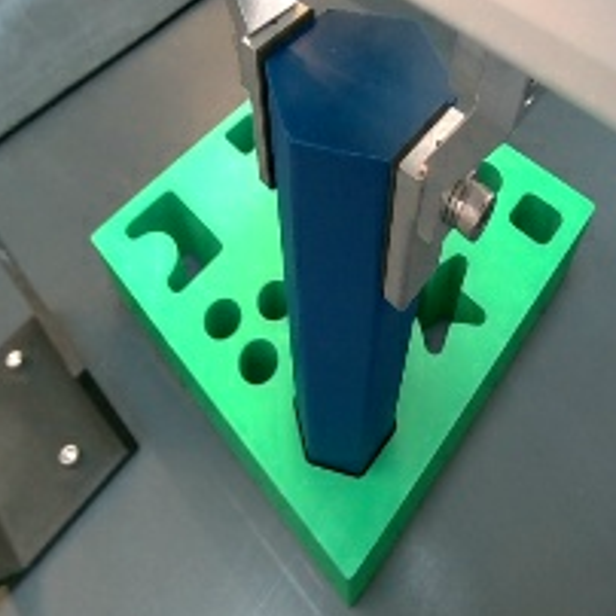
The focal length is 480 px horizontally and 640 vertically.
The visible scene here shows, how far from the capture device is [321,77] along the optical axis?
0.128 meters

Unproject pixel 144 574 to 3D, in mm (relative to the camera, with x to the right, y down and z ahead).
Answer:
(-90, 111, 262)

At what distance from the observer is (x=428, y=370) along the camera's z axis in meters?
0.250

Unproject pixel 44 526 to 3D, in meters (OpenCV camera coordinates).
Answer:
(-0.151, 0.094, 0.272)

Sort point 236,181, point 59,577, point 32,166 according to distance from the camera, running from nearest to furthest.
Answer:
point 59,577
point 236,181
point 32,166

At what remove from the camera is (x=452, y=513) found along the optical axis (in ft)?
0.865

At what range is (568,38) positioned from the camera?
68 mm

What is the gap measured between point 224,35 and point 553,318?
0.375 metres

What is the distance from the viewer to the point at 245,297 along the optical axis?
0.280 meters

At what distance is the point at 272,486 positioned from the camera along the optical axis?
0.239m

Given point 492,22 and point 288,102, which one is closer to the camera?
point 492,22

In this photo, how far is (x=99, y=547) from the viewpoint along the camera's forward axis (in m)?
0.271

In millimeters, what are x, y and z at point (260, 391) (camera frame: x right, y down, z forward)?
(-25, 33, 251)

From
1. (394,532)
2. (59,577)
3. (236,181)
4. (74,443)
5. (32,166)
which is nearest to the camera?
(394,532)

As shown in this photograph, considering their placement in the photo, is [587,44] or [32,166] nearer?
[587,44]

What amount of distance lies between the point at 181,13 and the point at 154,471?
0.389 meters

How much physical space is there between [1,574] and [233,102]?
0.327 m

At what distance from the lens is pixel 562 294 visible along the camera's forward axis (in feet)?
1.059

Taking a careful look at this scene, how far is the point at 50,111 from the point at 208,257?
0.249 meters

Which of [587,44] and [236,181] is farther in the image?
[236,181]

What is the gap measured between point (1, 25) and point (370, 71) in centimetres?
45.4

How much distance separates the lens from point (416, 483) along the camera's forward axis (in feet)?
0.738

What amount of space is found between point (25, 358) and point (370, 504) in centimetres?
24.7
